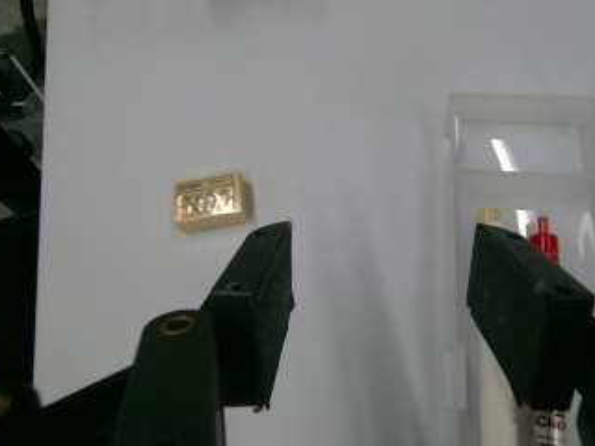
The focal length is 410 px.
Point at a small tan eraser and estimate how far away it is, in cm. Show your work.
Position in the image: (211, 199)
Endpoints: (173, 209), (248, 195)
Apparent size = sqrt((248 - 173)^2 + (209 - 195)^2) = 76 px
True size: about 3.5 cm
Distance from the camera = focal length * true size / apparent size = 410 * 3.5 / 76 = 18.9 cm
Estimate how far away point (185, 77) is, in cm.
23.2
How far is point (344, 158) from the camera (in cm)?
20.6
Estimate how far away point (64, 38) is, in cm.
24.9
